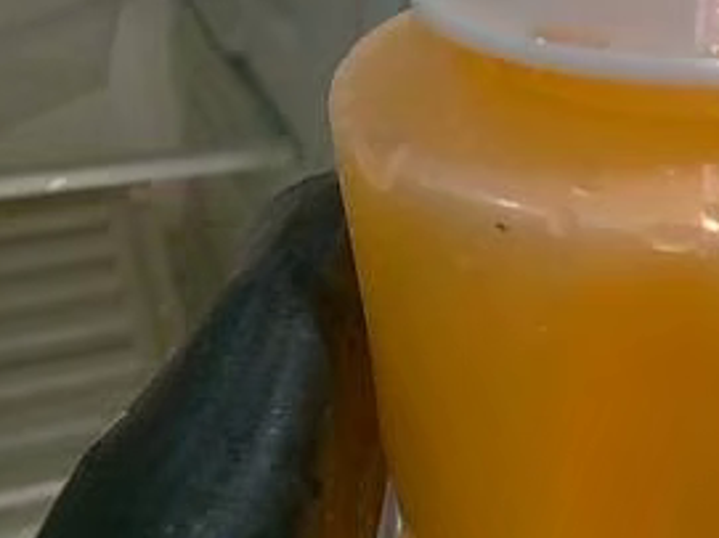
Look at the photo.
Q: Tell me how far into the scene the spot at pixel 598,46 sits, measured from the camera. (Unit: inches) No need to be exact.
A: 2 in.
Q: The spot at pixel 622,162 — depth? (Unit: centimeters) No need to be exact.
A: 6 cm.
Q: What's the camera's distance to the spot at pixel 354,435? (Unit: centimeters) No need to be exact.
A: 7 cm.
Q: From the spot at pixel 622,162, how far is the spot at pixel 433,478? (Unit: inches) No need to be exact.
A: 1 in.
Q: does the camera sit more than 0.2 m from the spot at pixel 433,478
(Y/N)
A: N.
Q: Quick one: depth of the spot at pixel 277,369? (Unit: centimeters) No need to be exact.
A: 7 cm.
